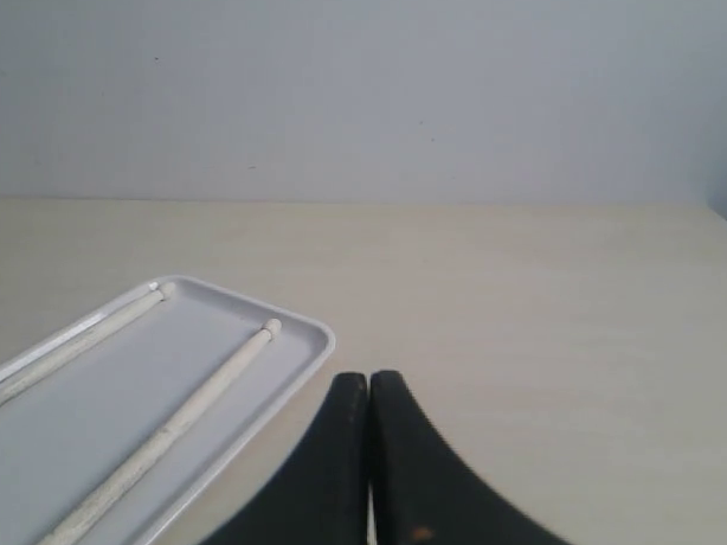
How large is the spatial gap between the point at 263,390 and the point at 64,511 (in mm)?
134

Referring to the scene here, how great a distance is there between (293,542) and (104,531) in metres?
0.30

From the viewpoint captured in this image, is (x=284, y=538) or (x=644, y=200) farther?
(x=644, y=200)

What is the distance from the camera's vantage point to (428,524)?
68mm

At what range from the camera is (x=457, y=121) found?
0.64 metres

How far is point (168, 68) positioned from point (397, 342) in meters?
0.39

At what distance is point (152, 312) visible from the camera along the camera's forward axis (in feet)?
1.60

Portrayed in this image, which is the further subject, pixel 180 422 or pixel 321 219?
pixel 321 219

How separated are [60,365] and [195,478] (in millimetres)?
160

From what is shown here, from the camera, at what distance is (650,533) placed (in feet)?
1.05

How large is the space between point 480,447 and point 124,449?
0.22m

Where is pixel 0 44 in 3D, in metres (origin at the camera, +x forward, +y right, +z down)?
(0.598, -0.375, -0.236)

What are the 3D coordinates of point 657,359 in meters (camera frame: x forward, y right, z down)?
(0.448, 0.222, 0.065)

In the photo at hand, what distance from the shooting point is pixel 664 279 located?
0.55 meters

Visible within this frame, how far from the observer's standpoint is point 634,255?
1.932ft

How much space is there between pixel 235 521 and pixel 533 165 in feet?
2.14

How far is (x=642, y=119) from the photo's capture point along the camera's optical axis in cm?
63.9

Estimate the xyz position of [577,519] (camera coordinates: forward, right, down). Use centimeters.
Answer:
(32.7, 11.7, 13.5)

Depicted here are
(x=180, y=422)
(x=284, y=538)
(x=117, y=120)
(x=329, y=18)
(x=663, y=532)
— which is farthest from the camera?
(x=117, y=120)

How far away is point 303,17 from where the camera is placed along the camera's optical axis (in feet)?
1.91

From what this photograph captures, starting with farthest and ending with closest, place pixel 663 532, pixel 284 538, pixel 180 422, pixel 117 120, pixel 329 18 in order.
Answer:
1. pixel 117 120
2. pixel 329 18
3. pixel 180 422
4. pixel 663 532
5. pixel 284 538

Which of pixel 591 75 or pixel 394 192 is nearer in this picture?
pixel 591 75

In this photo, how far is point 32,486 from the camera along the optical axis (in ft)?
1.11
